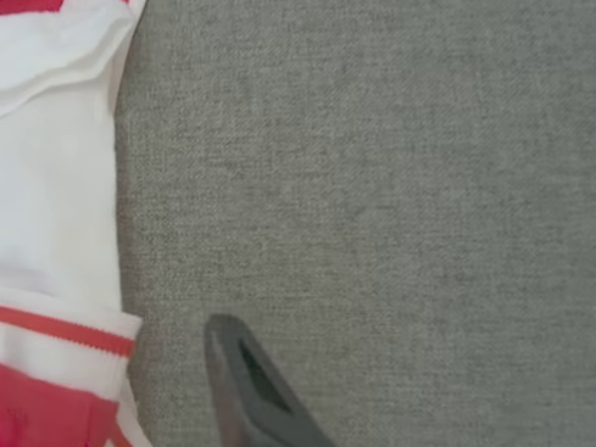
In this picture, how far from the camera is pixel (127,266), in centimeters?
I'd say 14.0cm.
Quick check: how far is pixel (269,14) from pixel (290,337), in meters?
About 0.081m, straight-line.
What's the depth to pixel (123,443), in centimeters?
That's 12.9cm.
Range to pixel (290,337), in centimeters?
Pixel (290,337) sits about 14.1cm away.
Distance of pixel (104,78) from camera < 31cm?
Yes
